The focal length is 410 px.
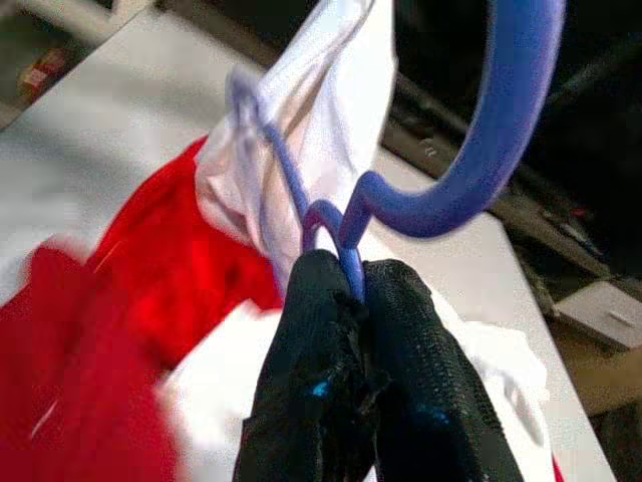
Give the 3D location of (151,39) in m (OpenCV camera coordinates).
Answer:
(-0.201, -0.240, 0.488)

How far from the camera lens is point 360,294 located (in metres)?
0.079

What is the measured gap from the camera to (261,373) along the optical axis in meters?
0.068

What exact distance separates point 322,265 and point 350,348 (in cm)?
2.4

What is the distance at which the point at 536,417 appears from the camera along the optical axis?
0.418 metres

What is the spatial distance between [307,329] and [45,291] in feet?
0.680

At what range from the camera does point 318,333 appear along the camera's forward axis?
65 mm

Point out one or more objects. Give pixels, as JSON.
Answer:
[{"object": "white garment", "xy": [321, 111]}, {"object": "blue plastic hanger", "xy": [501, 130]}]

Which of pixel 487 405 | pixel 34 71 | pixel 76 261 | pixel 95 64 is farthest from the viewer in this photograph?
pixel 34 71

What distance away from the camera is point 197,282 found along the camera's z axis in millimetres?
263

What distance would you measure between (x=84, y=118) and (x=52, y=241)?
137 mm

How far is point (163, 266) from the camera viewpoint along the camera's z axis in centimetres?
25.9

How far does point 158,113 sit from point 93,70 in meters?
0.070

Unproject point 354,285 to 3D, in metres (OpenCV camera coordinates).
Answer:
(0.007, 0.009, 0.081)

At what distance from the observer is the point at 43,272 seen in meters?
0.226

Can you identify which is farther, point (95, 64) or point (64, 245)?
point (95, 64)

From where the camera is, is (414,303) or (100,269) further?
(100,269)

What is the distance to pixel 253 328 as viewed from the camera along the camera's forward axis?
0.257m
